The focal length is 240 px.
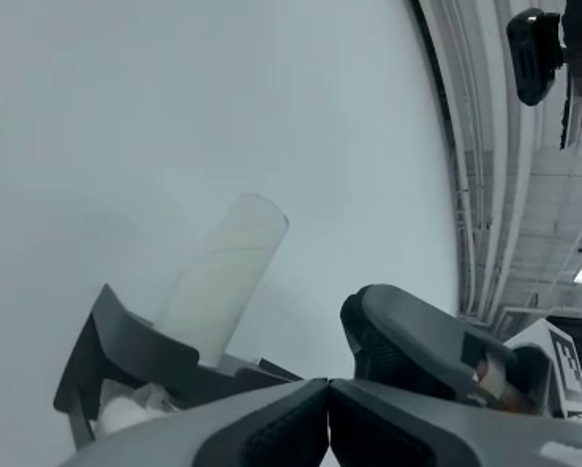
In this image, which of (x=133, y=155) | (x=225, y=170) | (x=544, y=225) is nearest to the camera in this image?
(x=133, y=155)

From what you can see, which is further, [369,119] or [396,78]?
[396,78]

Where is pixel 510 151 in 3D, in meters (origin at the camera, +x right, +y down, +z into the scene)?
(1.337, -0.572, 1.106)

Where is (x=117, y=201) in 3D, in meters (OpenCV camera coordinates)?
(-0.121, -0.024, 0.154)

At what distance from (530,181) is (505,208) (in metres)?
0.334

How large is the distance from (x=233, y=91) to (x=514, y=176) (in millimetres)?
1929

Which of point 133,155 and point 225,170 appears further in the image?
point 225,170

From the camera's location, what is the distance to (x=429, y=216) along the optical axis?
0.894 metres

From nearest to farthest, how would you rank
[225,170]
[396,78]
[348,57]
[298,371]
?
1. [225,170]
2. [298,371]
3. [348,57]
4. [396,78]

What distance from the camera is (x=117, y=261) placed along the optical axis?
15.2 cm

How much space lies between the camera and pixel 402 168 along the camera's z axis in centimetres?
60.8

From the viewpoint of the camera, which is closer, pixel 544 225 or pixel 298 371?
pixel 298 371

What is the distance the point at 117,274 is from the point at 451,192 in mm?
1861

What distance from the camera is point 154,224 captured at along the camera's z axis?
0.173 m

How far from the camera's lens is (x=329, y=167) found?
342 millimetres

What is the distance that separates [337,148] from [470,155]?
4.969 feet

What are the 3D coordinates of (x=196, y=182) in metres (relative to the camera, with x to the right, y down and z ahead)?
(-0.079, -0.043, 0.199)

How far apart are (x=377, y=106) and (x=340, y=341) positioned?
488 mm

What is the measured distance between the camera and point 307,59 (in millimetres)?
305

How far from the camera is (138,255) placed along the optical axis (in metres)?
0.163

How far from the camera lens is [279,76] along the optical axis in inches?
10.48

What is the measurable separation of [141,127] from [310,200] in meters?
0.202

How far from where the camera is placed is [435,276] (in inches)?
41.66
